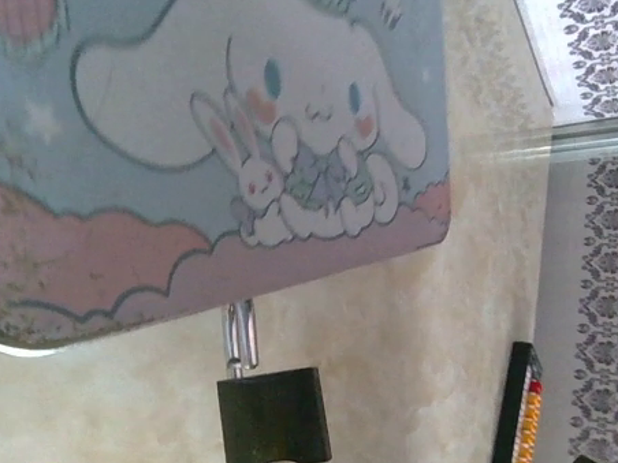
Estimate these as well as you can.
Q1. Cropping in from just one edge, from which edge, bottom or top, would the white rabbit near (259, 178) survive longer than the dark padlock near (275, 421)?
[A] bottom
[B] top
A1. [A] bottom

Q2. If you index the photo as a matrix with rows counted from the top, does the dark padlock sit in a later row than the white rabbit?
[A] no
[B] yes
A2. [B] yes

